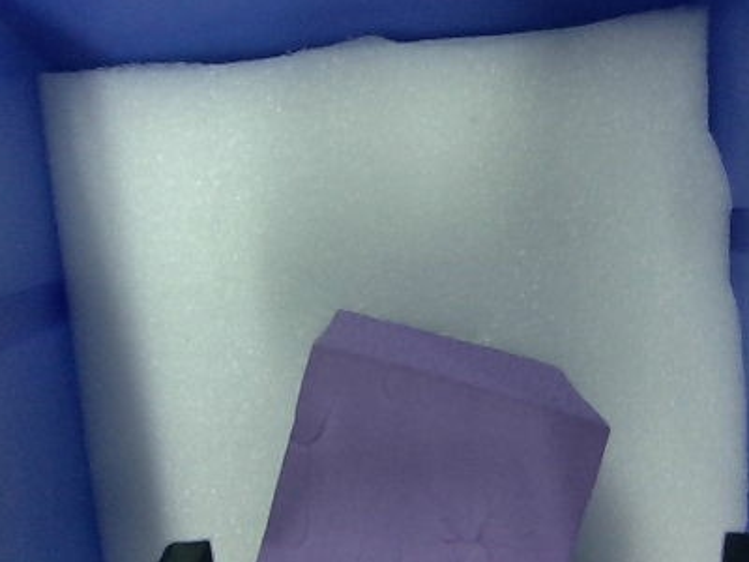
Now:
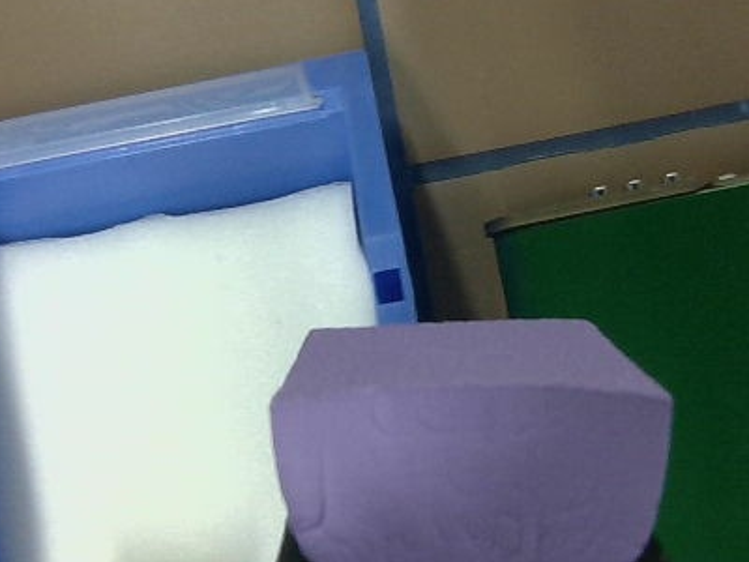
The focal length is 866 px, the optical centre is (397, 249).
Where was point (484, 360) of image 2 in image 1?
moved
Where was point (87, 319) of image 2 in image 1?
[245, 207]
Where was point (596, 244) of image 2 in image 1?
out of view
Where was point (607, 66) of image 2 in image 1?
out of view
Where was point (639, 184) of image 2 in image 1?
out of view
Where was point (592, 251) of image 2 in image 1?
out of view
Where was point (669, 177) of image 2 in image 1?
out of view
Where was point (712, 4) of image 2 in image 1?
out of view
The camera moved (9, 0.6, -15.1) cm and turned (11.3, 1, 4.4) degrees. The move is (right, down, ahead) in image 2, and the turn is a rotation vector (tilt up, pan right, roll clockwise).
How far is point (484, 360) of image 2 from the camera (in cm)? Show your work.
In image 1: it moved, so can't triangulate
Depth by eye ≈ 13.2 cm
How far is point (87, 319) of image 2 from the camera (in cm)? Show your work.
In image 1: (245, 207)
Lens distortion: small
Corrected for the turn = (245, 207) rotated by (-11.3, -1, -4.4) degrees = (231, 391)
Disparity in x = 231 - 87 = 144 px
Pixels from centre = 231 - 397 = -166 px
Depth = (focal length * move right - pixels from centre * move ahead) / disparity = (866 * 9 - (-166) * (-15.1)) / 144 = (7794 - 2506.6) / 144 = 5287.4 / 144 = 36.7 cm
